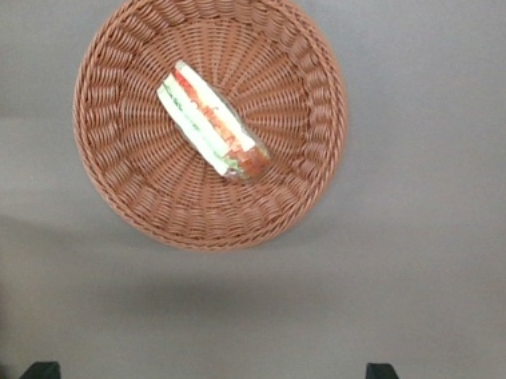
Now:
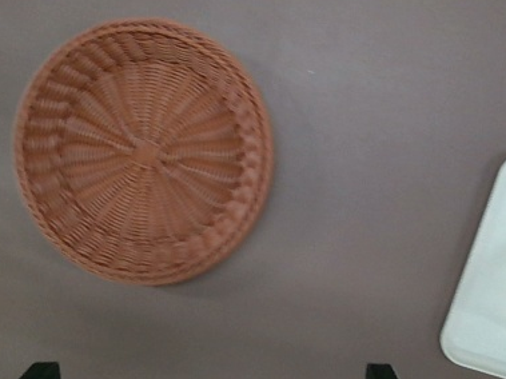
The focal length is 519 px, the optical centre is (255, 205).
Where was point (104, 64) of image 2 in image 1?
[145, 37]
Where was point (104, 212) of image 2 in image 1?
[180, 187]
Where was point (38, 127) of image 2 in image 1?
[95, 118]
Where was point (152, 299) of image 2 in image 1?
[248, 260]
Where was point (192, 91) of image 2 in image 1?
[242, 42]
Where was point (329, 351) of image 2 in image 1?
[429, 265]
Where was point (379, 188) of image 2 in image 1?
[447, 95]
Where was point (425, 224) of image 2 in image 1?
[498, 119]
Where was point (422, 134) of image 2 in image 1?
[479, 29]
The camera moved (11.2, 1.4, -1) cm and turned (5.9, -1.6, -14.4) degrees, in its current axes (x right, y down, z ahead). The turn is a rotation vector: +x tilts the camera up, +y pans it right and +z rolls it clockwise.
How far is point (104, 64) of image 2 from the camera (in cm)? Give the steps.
Same point in image 1: (145, 37)
Lens distortion: small
Without the rotation = (145, 37) rotated by (-5.9, 1.6, 14.4) degrees = (200, 75)
Shift in x = 200 − 104 = 96 px
Pixels from centre = 200 − 255 = -55 px
Depth = (focal length × move right − pixels from centre × move ahead) / shift = (519 × 11.2 − (-55) × (-1)) / 96 = (5812.8 − 55) / 96 = 5757.8 / 96 = 60.0 cm
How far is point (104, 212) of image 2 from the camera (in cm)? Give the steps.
Same point in image 1: (180, 187)
Lens distortion: small
Without the rotation = (180, 187) rotated by (-5.9, 1.6, 14.4) degrees = (195, 224)
Shift in x = 195 − 104 = 91 px
Pixels from centre = 195 − 255 = -60 px
Depth = (focal length × move right − pixels from centre × move ahead) / shift = (519 × 11.2 − (-60) × (-1)) / 91 = (5812.8 − 60) / 91 = 5752.8 / 91 = 63.2 cm
